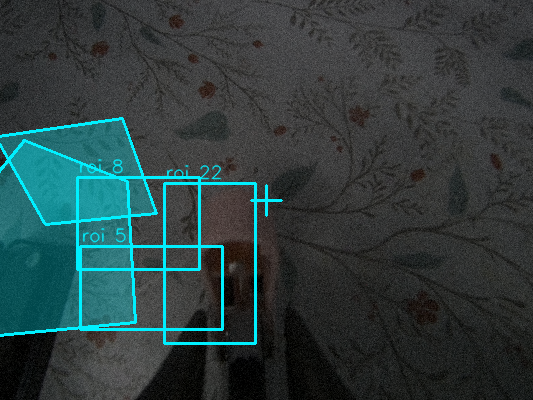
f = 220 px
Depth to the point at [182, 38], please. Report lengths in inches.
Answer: 5.7 inches
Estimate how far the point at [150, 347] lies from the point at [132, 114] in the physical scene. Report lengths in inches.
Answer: 4.8 inches
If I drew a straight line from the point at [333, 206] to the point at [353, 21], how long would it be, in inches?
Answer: 5.0 inches
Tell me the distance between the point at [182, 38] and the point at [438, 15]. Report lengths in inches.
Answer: 7.2 inches
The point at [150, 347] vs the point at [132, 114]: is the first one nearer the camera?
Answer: yes
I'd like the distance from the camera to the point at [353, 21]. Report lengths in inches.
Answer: 6.4 inches
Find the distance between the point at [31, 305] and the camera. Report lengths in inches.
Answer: 3.7 inches
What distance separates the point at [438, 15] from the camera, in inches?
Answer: 6.7 inches
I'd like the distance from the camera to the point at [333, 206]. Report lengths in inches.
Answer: 5.2 inches
